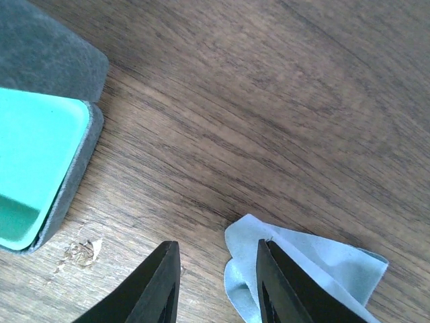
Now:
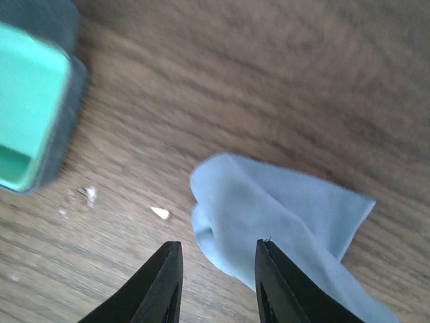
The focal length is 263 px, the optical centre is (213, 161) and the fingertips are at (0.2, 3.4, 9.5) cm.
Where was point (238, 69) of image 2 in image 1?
[260, 125]
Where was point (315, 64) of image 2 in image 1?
[333, 126]
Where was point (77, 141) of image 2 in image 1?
[84, 190]
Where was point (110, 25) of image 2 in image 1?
[133, 72]
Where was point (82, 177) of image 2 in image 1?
[87, 228]
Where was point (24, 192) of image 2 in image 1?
[23, 250]
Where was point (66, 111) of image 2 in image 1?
[79, 162]
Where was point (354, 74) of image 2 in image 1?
[367, 138]
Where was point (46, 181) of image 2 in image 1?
[48, 236]
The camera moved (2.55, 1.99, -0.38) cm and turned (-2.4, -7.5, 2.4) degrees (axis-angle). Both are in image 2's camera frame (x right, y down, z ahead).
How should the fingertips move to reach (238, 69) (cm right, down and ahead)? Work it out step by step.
Match in image 1: (260, 125)
Lens distortion: small
Corrected for the turn = (260, 125) rotated by (2.4, 7.5, -2.4) degrees = (295, 110)
Shift in x = 295 - 238 = 57 px
Pixels from centre = 295 - 213 = 82 px
Depth = (focal length × move right - pixels from centre × move ahead) / shift = (263 × 2.55 - 82 × (-0.38)) / 57 = (670.65 - (-31.16)) / 57 = 701.81 / 57 = 12.3 cm
Right of the camera = (x - centre x) × depth / focal length = (238 - 213) × 12.3 / 263 = 1.2 cm
Down from the camera = (y - centre y) × depth / focal length = (69 - 161) × 12.3 / 263 = -4.3 cm
Offset = (right, down, depth) - fingertips = (1.2, -4.3, 12.3) - (0.2, 3.4, 9.5) = (1.0, -7.7, 2.8) cm
Between the fingers? no
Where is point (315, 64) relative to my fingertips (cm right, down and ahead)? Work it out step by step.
Match in image 1: (333, 126)
Lens distortion: small
Corrected for the turn = (333, 126) rotated by (2.4, 7.5, -2.4) degrees = (377, 106)
Shift in x = 377 - 315 = 62 px
Pixels from centre = 377 - 213 = 164 px
Depth = (focal length × move right - pixels from centre × move ahead) / shift = (263 × 2.55 - 164 × (-0.38)) / 62 = (670.65 - (-62.32)) / 62 = 732.97 / 62 = 11.8 cm
Right of the camera = (x - centre x) × depth / focal length = (315 - 213) × 11.8 / 263 = 4.6 cm
Down from the camera = (y - centre y) × depth / focal length = (64 - 161) × 11.8 / 263 = -4.4 cm
Offset = (right, down, depth) - fingertips = (4.6, -4.4, 11.8) - (0.2, 3.4, 9.5) = (4.4, -7.8, 2.3) cm
Between the fingers? no
